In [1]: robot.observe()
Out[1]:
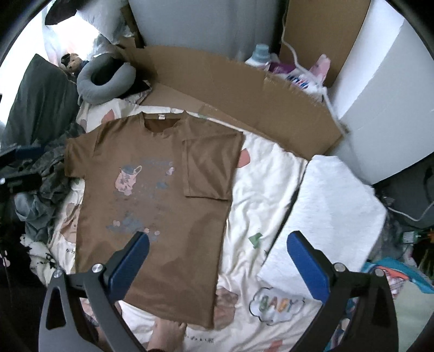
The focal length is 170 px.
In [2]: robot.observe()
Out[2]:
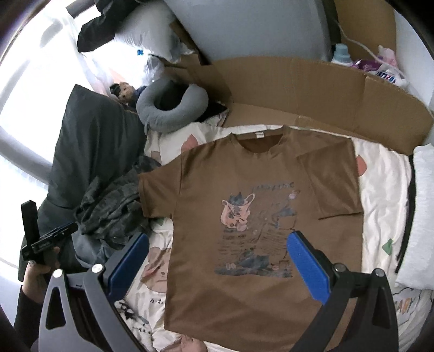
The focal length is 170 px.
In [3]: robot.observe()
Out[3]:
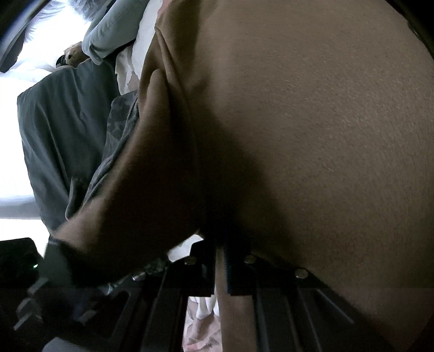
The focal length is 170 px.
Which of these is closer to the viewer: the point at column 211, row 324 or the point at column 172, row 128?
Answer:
point at column 172, row 128
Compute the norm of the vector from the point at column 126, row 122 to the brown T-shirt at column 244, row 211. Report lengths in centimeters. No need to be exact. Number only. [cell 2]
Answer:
55
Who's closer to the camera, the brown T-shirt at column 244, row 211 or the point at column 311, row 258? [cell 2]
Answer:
point at column 311, row 258
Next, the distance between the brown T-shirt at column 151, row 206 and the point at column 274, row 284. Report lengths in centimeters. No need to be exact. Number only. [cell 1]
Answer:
40
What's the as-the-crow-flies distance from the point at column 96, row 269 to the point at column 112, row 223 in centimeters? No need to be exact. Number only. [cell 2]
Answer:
52
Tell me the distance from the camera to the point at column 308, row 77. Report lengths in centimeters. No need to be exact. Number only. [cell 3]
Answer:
6
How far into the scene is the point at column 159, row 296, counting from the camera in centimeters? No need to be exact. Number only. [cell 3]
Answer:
5
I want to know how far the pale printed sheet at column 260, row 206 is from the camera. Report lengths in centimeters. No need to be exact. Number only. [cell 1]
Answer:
45
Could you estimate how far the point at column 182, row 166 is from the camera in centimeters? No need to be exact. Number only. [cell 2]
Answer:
56
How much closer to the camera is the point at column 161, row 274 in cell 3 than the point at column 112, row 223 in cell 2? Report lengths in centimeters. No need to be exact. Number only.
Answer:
40
